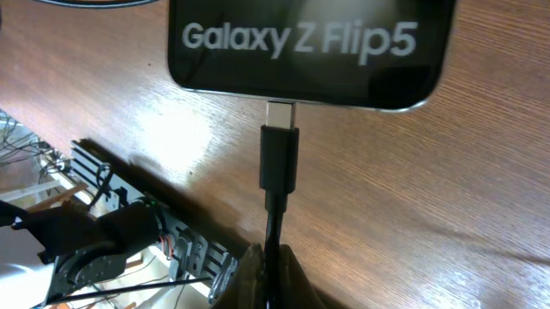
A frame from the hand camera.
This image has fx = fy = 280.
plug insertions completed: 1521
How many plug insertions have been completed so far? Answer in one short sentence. 1521 plug insertions have been completed.
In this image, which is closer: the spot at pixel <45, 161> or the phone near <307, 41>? the phone near <307, 41>
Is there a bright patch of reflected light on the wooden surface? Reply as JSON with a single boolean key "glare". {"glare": true}
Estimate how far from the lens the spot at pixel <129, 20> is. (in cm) approx. 36.8 cm
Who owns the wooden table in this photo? The photo can't show who owns the table, so I can't tell.
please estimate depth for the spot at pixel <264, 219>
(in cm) approx. 33.8 cm
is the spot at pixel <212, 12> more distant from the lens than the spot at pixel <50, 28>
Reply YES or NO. NO
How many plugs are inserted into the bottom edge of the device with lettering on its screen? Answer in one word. One
